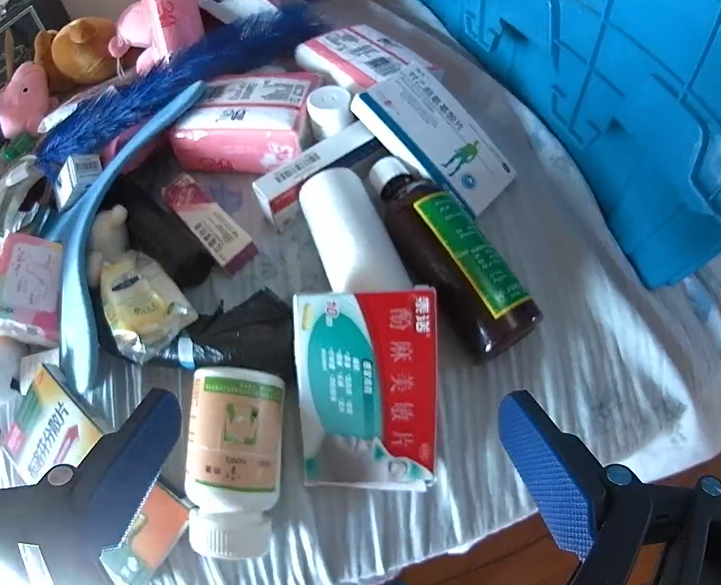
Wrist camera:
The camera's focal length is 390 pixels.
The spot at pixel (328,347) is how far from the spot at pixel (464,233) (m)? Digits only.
0.10

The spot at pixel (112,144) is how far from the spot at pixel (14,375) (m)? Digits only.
0.21

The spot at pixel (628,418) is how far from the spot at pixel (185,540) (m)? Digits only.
0.30

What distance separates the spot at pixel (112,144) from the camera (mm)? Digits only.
262

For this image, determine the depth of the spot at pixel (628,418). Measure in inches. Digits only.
8

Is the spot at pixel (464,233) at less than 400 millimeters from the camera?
yes

